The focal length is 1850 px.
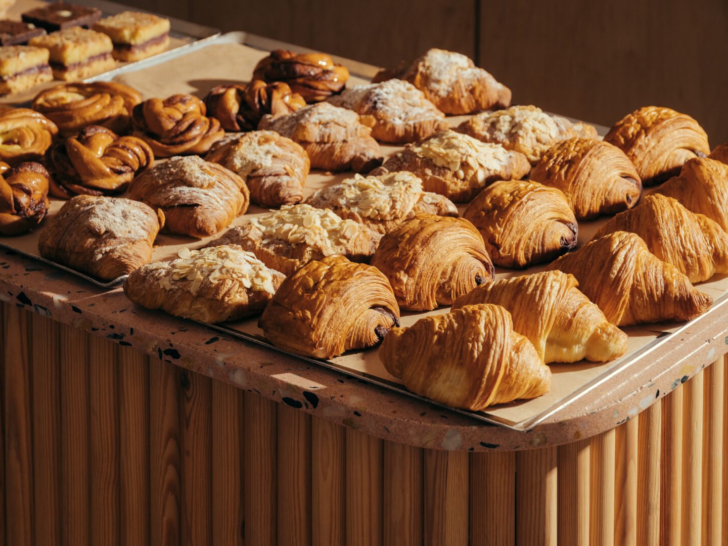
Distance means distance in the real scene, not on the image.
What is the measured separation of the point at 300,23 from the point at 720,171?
5730mm

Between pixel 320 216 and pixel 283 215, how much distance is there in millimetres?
95

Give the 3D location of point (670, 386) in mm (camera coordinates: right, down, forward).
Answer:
(505, 187, 3043)

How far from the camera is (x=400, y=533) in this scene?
9.92 feet

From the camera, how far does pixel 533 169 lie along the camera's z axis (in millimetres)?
4225

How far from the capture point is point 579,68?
319 inches

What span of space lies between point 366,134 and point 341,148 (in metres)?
0.18

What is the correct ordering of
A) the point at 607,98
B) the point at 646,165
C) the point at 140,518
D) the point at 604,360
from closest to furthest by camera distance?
the point at 604,360
the point at 140,518
the point at 646,165
the point at 607,98

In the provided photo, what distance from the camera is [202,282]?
3.32m

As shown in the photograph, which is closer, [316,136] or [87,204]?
[87,204]

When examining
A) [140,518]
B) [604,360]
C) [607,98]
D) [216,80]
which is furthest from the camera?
[607,98]

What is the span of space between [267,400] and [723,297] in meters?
0.88

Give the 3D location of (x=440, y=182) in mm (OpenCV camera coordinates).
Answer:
(173, -205, 4203)

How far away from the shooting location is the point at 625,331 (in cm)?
322

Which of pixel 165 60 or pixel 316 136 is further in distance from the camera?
pixel 165 60

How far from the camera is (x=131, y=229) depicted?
3.75 metres

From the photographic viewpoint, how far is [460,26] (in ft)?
28.2

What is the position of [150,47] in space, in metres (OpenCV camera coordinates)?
(-0.71, -0.75, 6.10)

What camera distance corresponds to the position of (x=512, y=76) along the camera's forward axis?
849cm

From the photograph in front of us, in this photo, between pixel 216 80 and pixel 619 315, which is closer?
pixel 619 315

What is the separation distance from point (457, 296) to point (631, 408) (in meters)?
0.58

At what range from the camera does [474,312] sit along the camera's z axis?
9.45ft

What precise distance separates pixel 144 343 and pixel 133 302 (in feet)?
0.65
